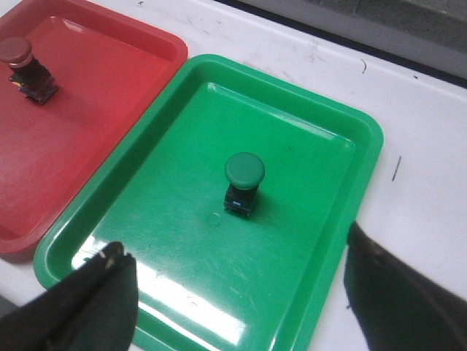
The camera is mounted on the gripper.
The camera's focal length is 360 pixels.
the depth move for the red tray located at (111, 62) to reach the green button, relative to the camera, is closer
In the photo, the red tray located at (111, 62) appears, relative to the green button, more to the left.
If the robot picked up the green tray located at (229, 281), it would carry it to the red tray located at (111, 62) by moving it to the left in the frame.
